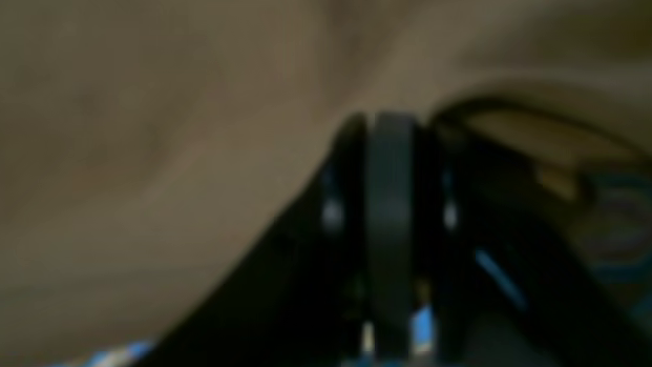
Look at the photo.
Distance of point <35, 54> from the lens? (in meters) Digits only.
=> 0.205
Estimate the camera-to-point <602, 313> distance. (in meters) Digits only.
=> 0.064
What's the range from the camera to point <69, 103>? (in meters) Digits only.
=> 0.204
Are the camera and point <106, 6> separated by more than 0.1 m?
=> yes
